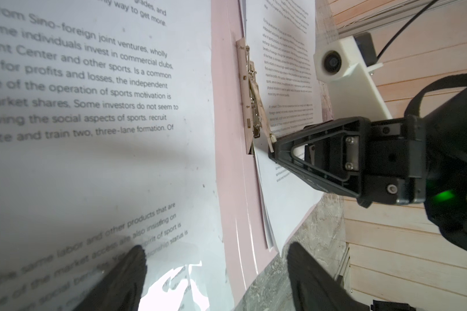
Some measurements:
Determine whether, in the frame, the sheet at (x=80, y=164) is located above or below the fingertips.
Above.

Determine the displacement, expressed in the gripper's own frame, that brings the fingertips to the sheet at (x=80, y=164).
0.056 m to the left, then 0.044 m up, then 0.009 m forward.

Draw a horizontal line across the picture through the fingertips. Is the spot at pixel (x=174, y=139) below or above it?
Above.

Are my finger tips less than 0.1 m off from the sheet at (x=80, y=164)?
Yes.

